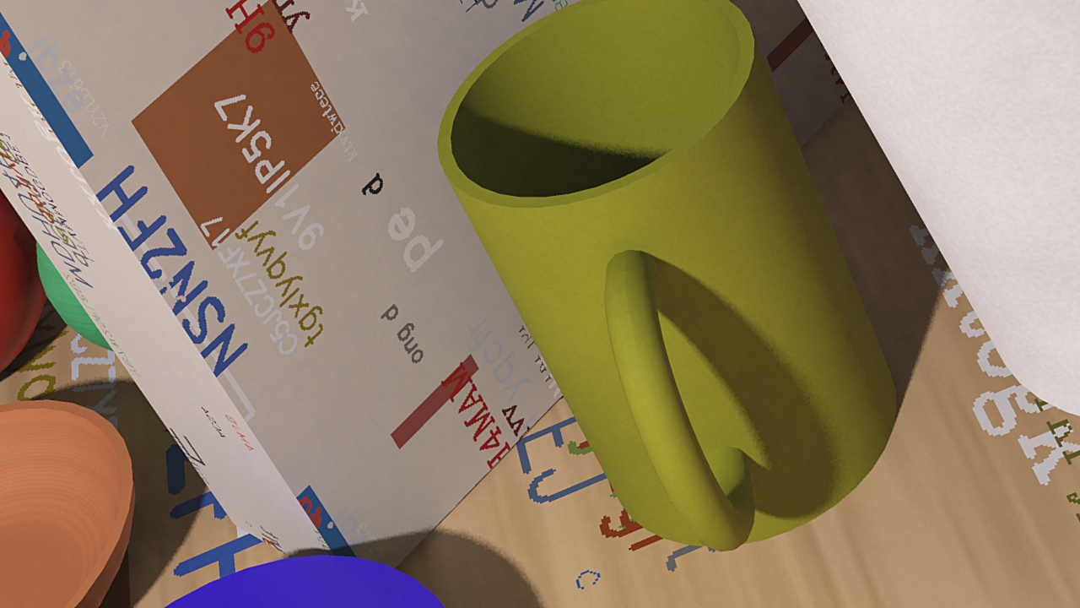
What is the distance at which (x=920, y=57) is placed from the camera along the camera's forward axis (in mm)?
275

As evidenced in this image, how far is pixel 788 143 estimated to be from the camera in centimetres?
47.3

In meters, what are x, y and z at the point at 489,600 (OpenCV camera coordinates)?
(-0.011, 0.067, 0.527)

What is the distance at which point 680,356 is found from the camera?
473 mm

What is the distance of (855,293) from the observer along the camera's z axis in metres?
0.51

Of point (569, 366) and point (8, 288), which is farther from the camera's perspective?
point (8, 288)

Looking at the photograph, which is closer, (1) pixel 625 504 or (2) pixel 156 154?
(2) pixel 156 154

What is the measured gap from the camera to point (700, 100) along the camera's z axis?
50.8 cm

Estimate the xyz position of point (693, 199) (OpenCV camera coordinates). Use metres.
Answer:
(0.030, -0.020, 0.452)

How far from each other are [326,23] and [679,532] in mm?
135

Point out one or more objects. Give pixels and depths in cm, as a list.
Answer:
- mug (675, 257): 45.8 cm

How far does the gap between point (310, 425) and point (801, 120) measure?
0.16 meters

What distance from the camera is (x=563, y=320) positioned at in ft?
1.56

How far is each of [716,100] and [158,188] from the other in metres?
0.12

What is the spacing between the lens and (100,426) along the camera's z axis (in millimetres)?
590

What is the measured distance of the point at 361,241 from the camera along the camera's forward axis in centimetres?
51.2

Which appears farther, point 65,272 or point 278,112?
point 65,272

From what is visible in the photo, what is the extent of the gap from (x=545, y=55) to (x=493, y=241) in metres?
0.05
